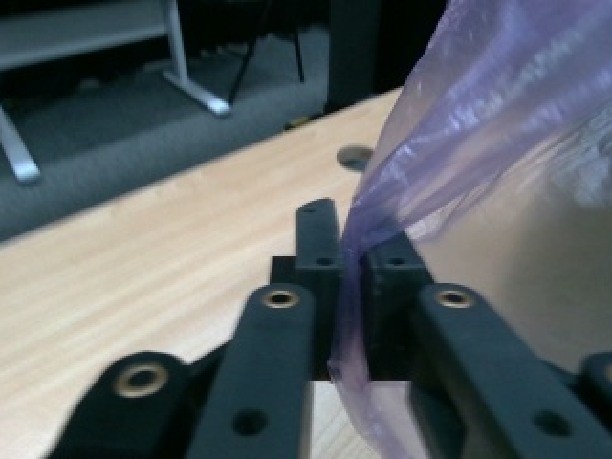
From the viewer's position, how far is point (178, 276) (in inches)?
11.74

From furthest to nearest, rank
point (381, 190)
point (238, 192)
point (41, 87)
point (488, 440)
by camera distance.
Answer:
point (41, 87), point (238, 192), point (381, 190), point (488, 440)

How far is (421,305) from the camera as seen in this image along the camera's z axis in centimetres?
7.2

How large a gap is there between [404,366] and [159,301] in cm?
23.2

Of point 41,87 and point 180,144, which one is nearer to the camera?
point 180,144

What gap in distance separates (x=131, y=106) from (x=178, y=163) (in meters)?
0.51

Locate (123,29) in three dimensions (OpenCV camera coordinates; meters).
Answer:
(-0.734, -0.803, 1.653)

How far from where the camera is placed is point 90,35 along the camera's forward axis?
1.58m

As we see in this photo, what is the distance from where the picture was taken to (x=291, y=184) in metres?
0.39

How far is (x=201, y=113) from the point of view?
1.76 metres

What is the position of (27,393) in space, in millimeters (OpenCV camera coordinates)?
(-156, 92, 231)

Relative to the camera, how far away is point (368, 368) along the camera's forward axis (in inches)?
3.41

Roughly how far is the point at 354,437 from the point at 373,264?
0.18 m

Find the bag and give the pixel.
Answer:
[555, 134]

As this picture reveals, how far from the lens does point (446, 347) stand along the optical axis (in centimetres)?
6.1

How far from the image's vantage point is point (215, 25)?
201.9cm

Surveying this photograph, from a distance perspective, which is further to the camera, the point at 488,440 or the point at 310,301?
the point at 310,301

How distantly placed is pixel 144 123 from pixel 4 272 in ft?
5.02
